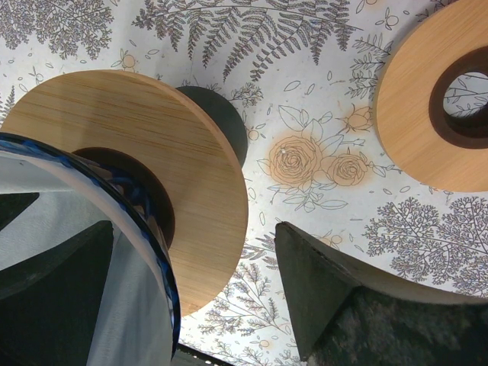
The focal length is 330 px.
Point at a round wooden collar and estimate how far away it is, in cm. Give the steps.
Position in the image: (112, 110)
Opposite edges: (58, 76), (238, 259)
Size in pixels = √((238 - 58)² + (259 - 76)²) = 257 px
True size ≈ 10.2 cm
Depth = focal length × true size / size in pixels = 330 × 10.2 / 257 = 13.1 cm
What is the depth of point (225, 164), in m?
0.12
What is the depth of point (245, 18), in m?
0.23
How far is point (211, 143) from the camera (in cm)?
12.2
